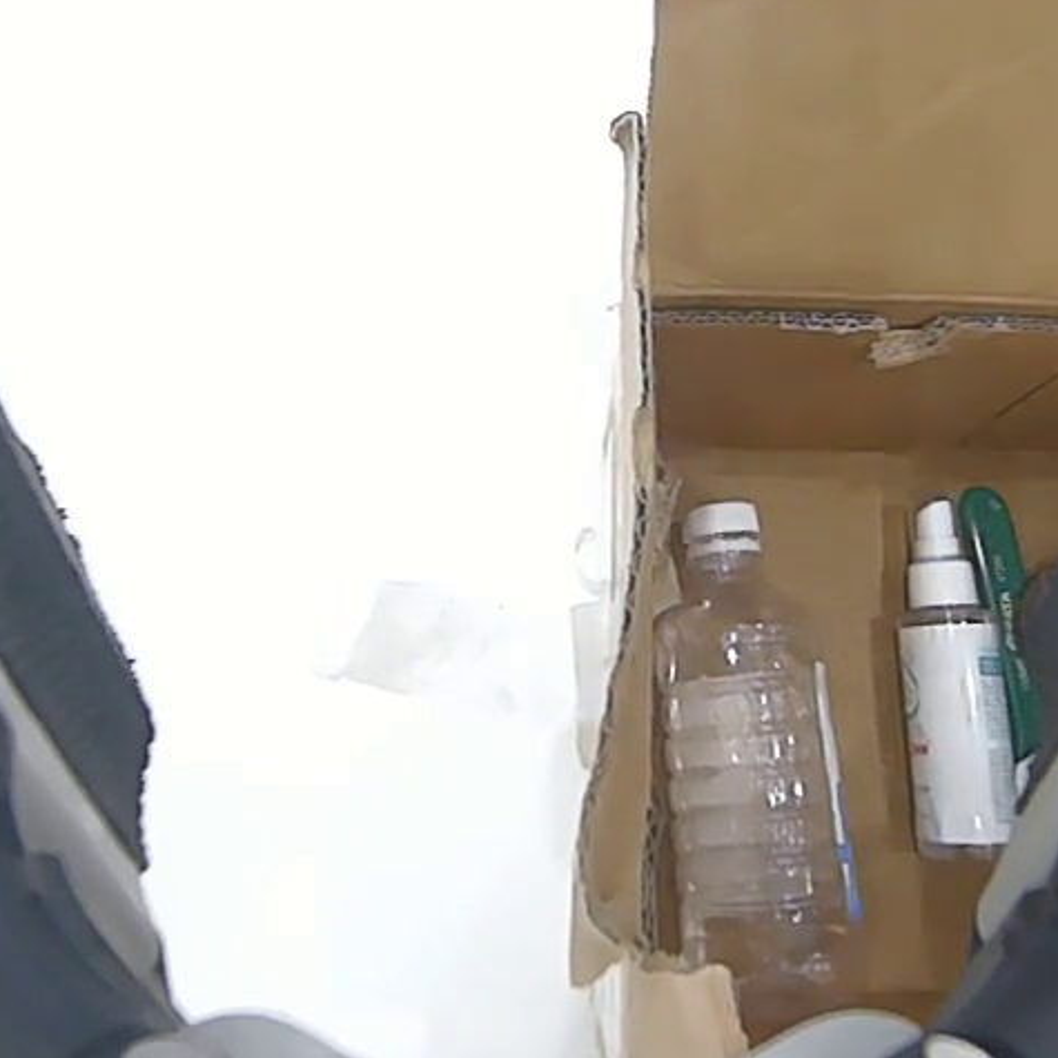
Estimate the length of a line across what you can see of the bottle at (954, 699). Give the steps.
Actual span ≈ 13.7 cm
Edges: (932, 499), (971, 851)
Span in pixels = sqrt((971 - 932)^2 + (851 - 499)^2) = 354 px
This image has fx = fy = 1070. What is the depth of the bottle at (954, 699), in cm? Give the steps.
Distance from the camera = focal length * actual span / span in pixels = 1070 * 13.7 / 354 = 41.4 cm
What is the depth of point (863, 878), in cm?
41.6
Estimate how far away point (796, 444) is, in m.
0.452
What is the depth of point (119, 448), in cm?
46.5
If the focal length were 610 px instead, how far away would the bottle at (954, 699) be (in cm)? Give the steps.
Distance from the camera = focal length * actual span / span in pixels = 610 * 13.7 / 354 = 23.6 cm
